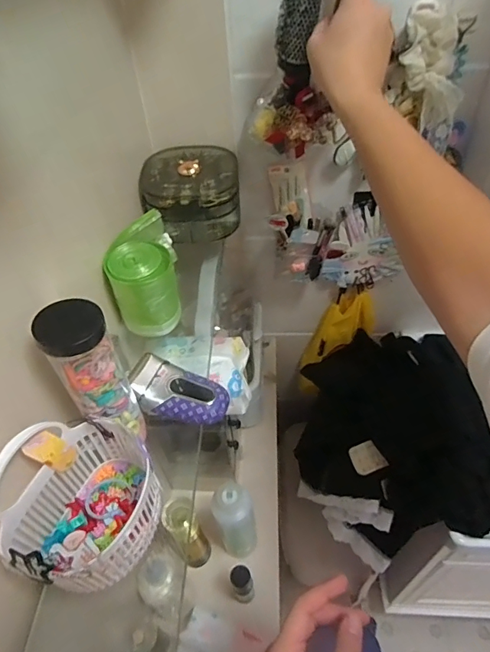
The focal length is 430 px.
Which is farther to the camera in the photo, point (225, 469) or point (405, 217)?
point (225, 469)

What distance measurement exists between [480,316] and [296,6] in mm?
418

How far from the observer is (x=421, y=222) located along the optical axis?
1.185ft

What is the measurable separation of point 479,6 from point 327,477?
2.543 ft

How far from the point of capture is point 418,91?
61.0cm

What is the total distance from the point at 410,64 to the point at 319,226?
0.26 meters

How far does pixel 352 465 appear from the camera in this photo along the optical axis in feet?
2.60

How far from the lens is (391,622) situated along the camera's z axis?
1284mm

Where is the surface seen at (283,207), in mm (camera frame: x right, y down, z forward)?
(71, -217, 786)

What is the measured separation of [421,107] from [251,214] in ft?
1.16

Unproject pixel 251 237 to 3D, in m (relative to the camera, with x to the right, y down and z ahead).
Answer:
(0.013, -0.182, 0.880)

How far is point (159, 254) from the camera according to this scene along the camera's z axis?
52.0cm

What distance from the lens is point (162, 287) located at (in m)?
0.52

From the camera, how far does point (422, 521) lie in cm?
76.5

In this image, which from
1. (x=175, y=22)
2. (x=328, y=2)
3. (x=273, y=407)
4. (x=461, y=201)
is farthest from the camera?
(x=273, y=407)

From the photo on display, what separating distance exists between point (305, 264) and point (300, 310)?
0.652 ft

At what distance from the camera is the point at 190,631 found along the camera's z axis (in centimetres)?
60.4

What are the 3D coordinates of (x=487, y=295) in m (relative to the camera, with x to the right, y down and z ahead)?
(0.183, -0.023, 0.323)

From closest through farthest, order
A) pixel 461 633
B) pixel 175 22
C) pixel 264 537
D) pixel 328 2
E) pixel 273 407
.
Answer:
pixel 328 2 < pixel 175 22 < pixel 264 537 < pixel 273 407 < pixel 461 633

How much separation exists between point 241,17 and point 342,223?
0.37m

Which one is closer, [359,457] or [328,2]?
[328,2]

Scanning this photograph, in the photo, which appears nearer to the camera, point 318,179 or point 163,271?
point 163,271

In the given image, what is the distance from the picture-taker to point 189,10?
58.8cm
